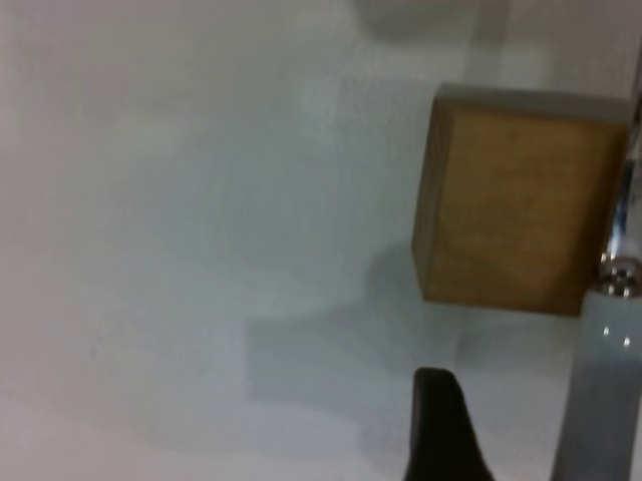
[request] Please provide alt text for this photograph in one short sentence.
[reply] A wooden block rests on a pale surface beside a grey and shiny metallic object.
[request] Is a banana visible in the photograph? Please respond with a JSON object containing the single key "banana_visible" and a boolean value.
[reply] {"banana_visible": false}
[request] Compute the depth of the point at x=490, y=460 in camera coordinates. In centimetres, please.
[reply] 15.5 cm.
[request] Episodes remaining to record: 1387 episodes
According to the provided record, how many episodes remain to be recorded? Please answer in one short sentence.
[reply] There are 1387 episodes remaining to be recorded.
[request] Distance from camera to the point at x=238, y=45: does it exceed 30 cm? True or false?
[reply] False.
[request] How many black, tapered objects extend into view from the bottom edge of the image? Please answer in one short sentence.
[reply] One black, tapered object extends into view from the bottom edge.
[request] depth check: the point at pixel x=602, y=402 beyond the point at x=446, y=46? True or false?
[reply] False.
